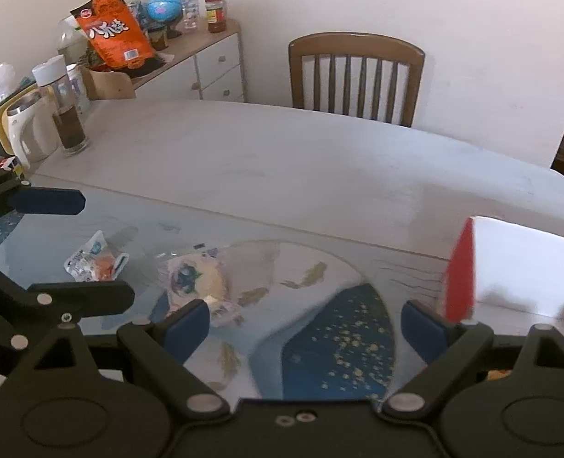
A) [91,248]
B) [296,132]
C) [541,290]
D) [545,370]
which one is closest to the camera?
[545,370]

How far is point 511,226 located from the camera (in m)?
0.232

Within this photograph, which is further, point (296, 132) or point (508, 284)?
point (296, 132)

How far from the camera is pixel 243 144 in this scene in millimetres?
506

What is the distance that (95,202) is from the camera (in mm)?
437

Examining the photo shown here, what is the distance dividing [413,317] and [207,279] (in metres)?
0.205

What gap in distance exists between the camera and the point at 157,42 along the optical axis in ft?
2.957

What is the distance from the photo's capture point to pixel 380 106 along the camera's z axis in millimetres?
1045

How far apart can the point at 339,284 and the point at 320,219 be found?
0.296 feet

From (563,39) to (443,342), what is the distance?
112.9cm

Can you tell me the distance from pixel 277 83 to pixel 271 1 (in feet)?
0.993

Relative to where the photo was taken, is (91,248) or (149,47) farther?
(149,47)

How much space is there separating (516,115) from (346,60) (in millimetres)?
585

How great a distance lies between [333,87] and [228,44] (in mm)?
379

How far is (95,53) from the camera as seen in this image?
733 mm

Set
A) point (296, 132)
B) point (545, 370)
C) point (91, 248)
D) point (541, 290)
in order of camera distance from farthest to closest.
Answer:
point (296, 132) > point (91, 248) > point (541, 290) > point (545, 370)

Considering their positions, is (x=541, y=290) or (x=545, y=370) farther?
(x=541, y=290)

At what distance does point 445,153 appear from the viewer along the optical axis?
47.3 centimetres

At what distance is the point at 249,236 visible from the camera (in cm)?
37.5

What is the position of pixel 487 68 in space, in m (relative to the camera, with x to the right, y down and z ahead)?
(0.617, -0.495, 0.828)

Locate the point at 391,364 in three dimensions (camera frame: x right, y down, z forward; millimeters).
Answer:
(88, 113, 258)

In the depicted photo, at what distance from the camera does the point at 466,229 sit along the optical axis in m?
0.245

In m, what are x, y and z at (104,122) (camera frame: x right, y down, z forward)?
(-0.369, -0.215, 0.615)
